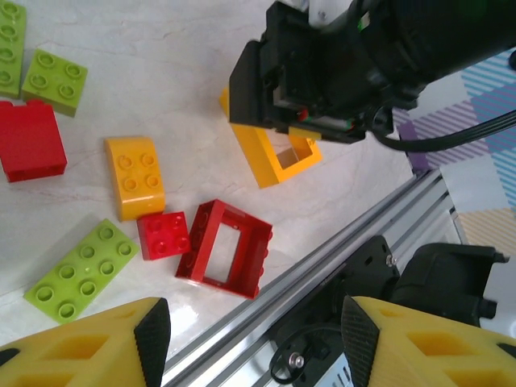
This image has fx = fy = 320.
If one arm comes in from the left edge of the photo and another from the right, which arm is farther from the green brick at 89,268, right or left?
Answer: Right
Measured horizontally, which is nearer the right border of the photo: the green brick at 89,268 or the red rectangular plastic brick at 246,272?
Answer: The red rectangular plastic brick
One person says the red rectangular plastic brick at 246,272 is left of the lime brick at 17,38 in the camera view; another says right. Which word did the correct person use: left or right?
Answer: Right
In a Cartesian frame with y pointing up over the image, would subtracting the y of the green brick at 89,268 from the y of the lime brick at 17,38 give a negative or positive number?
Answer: Positive
